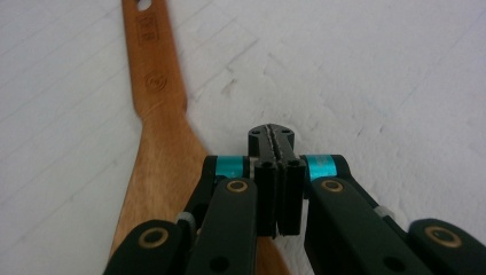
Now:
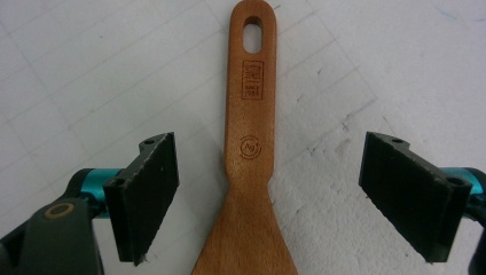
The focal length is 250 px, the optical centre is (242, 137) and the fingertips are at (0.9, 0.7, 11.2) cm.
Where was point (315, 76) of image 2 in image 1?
[194, 33]
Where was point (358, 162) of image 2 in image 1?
[248, 99]
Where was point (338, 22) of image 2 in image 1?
out of view
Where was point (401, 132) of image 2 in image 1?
[291, 63]
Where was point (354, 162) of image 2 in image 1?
[244, 100]
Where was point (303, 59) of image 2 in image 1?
[182, 21]
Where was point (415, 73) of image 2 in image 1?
[295, 12]
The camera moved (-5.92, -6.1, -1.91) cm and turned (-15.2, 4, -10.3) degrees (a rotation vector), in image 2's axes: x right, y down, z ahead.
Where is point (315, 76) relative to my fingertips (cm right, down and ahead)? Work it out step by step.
Same point in image 1: (194, 33)
Lens distortion: small
Without the rotation = (194, 33) rotated by (15.2, -4, 10.3) degrees = (195, -70)
Shift in y = -70 - 76 = -146 px
Pixels from centre = -70 - 137 = -207 px
Depth = (focal length · move down - pixels from centre · move ahead) / shift = (250 · (-6.1) - (-207) · (-1.91)) / (-146) = (-1525 - 395.37) / (-146) = -1920.37 / (-146) = 13.2 cm
Right of the camera = (x - centre x) · depth / focal length = (315 - 242) · 13.2 / 250 = 3.9 cm
Down from the camera = (y - centre y) · depth / focal length = (76 - 137) · 13.2 / 250 = -3.2 cm
From the fingertips = (right, down, depth) - fingertips = (3.9, -3.2, 13.2) - (0.9, 0.7, 11.2) = (3.0, -3.9, 2.0) cm
Between the fingers? no
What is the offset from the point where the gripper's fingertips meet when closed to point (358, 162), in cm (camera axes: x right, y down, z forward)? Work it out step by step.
Same point in image 1: (248, 99)
Lens distortion: small
Without the rotation = (248, 99) rotated by (15.2, -4, 10.3) degrees = (244, 27)
Shift in y = 27 - 162 = -135 px
Pixels from centre = 27 - 137 = -110 px
Depth = (focal length · move down - pixels from centre · move ahead) / shift = (250 · (-6.1) - (-110) · (-1.91)) / (-135) = (-1525 - 210.1) / (-135) = -1735.1 / (-135) = 12.9 cm
Right of the camera = (x - centre x) · depth / focal length = (358 - 242) · 12.9 / 250 = 6.0 cm
Down from the camera = (y - centre y) · depth / focal length = (162 - 137) · 12.9 / 250 = 1.3 cm
From the fingertips = (right, down, depth) - fingertips = (6.0, 1.3, 12.9) - (0.9, 0.7, 11.2) = (5.1, 0.6, 1.7) cm
Between the fingers? no
